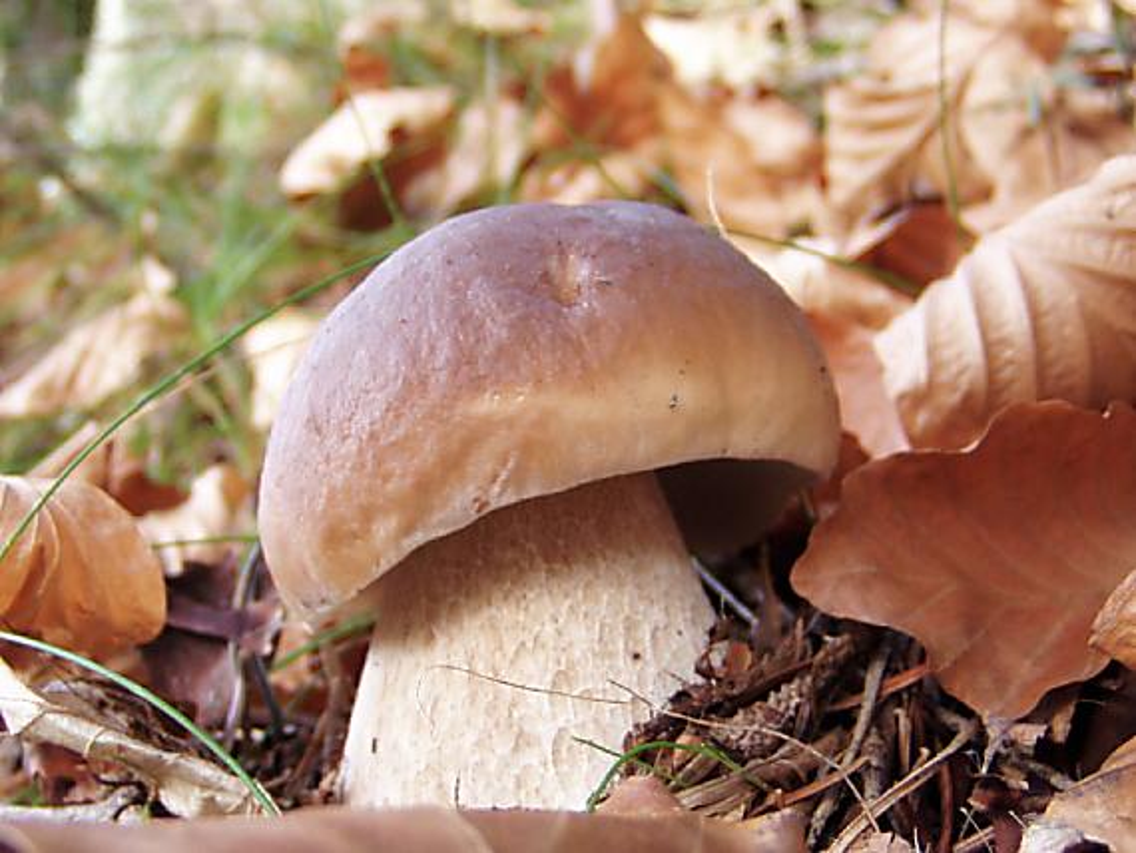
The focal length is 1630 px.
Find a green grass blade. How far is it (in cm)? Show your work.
Location: (636, 760)
Opposite edges: (604, 774), (728, 756)
Size in pixels = √((728 − 604)² + (774 − 756)²) = 125 px
Physical size ≈ 1.8 cm
Distance = focal length × physical size / size in pixels = 1630 × 1.8 / 125 = 23.5 cm
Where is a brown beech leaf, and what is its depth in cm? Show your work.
Location: (899, 114)
Opposite edges: (848, 220), (951, 16)
Size in pixels = √((951 − 848)² + (220 − 16)²) = 229 px
Physical size ≈ 5.6 cm
Distance = focal length × physical size / size in pixels = 1630 × 5.6 / 229 = 39.9 cm
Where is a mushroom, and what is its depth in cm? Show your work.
Location: (529, 483)
Opposite edges: (367, 806), (660, 208)
Size in pixels = √((660 − 367)² + (806 − 208)²) = 666 px
Physical size ≈ 9.9 cm
Distance = focal length × physical size / size in pixels = 1630 × 9.9 / 666 = 24.2 cm
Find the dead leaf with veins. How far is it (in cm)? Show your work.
Location: (1025, 317)
Opposite edges: (903, 421), (1135, 222)
Size in pixels = √((1135 − 903)² + (421 − 222)²) = 306 px
Physical size ≈ 5.1 cm
Distance = focal length × physical size / size in pixels = 1630 × 5.1 / 306 = 27.2 cm
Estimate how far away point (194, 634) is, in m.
0.309
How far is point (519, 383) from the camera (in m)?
0.226
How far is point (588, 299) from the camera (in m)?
0.233
